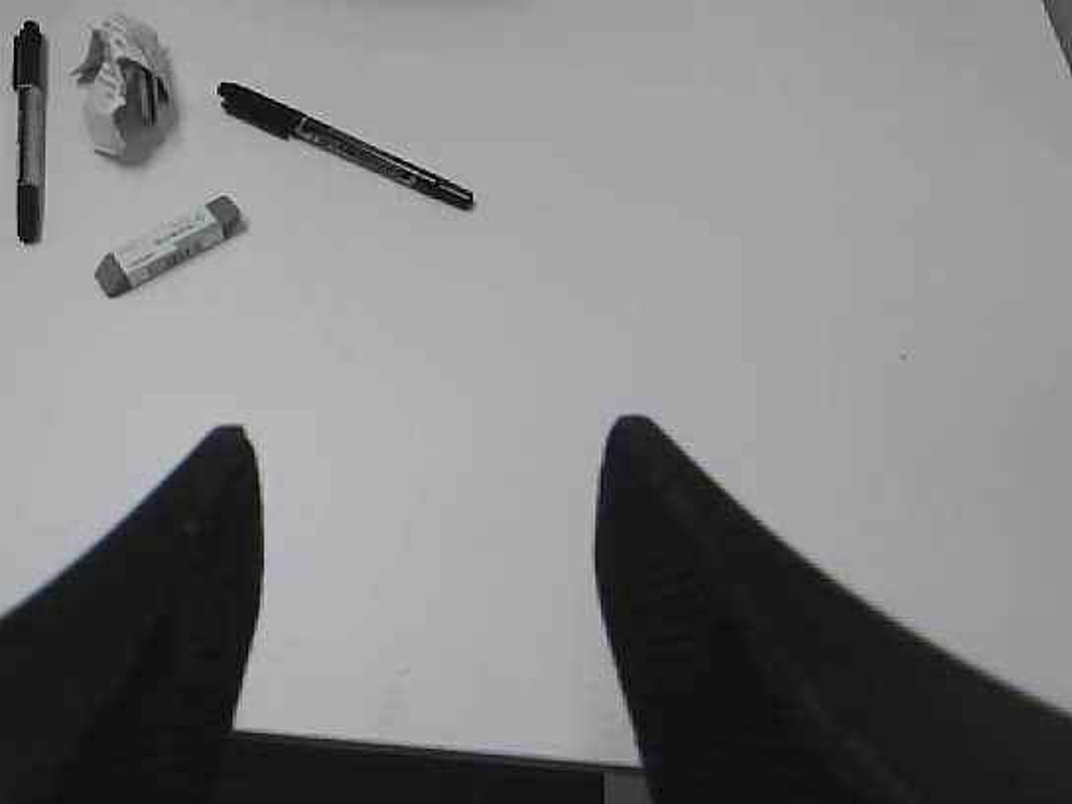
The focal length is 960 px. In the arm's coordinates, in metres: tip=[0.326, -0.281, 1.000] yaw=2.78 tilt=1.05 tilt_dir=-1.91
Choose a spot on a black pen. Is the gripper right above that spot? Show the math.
Black pen: at (276, 119)
Where the gripper would land: (458, 792)
Error right in the image ≈ -0.078 m
Error up in the image ≈ 0.283 m
Image right, in the arm's axes = (cos(yaw), sin(yaw)) = (cos(2.78), sin(2.78)) = (-0.935, 0.354)
Image up, in the arm's axes = (-sin(yaw), cos(yaw)) = (-0.354, -0.935)
Move = error right * image right + error up * image up = -0.078 * (-0.935, 0.354) + 0.283 * (-0.354, -0.935) = (-0.027, -0.292) m
New position = tip + move = (0.326, -0.281) + (-0.027, -0.292) = (0.299, -0.573) m
Length of the move = sqrt((-0.027)^2 + (-0.292)^2) = 0.293 m
Lined up (within 0.02 m)? 0.293 >= 0.02, so no
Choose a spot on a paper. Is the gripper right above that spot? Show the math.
Paper: at (129, 60)
Where the gripper would land: (458, 792)
Error right in the image ≈ -0.138 m
Error up in the image ≈ 0.288 m
Image right, in the arm's axes = (cos(yaw), sin(yaw)) = (cos(2.78), sin(2.78)) = (-0.935, 0.354)
Image up, in the arm's axes = (-sin(yaw), cos(yaw)) = (-0.354, -0.935)
Move = error right * image right + error up * image up = -0.138 * (-0.935, 0.354) + 0.288 * (-0.354, -0.935) = (0.027, -0.318) m
New position = tip + move = (0.326, -0.281) + (0.027, -0.318) = (0.353, -0.599) m
Length of the move = sqrt(0.027^2 + (-0.318)^2) = 0.319 m
Lined up (within 0.02 m)? 0.319 >= 0.02, so no
